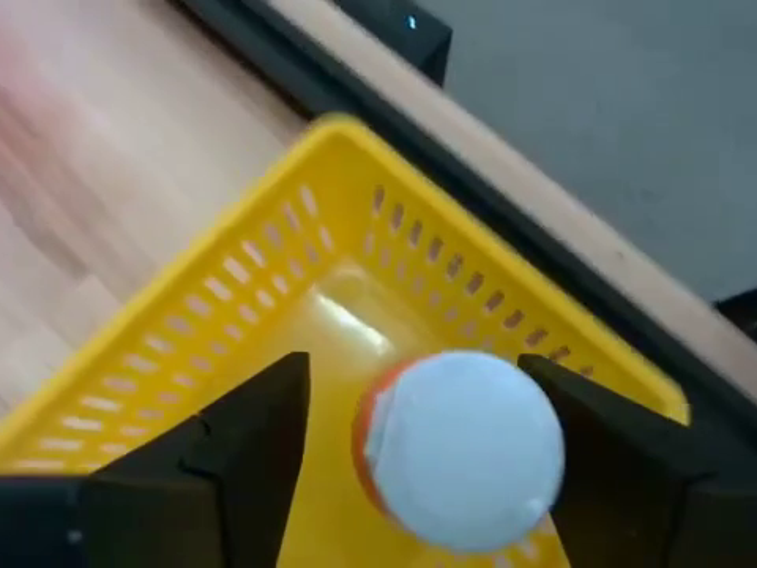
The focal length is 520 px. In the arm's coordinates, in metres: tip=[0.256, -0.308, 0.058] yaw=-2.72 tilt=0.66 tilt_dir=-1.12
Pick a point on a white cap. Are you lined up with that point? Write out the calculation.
White cap: pixel (459, 448)
Spot straight below the gripper: (417, 374)
Offset right in the image ≈ 0.003 m
Offset up in the image ≈ -0.015 m
Image right, in the arm's axes = (cos(yaw), sin(yaw)) = (cos(-2.72), sin(-2.72)) = (-0.912, -0.409)
Image up, in the arm's axes = (-sin(yaw), cos(yaw)) = (0.409, -0.912)
Move = offset right × image right + offset up × image up = 0.003 × (-0.912, -0.409) + (-0.015) × (0.409, -0.912) = (-0.009, 0.012) m
Target = tip + move = (0.256, -0.308) + (-0.009, 0.012) = (0.247, -0.296) m
Distance to move = √((-0.009)² + 0.012²) = 0.015 m
Lined up (within 0.02 m)? 0.015 < 0.02, so yes
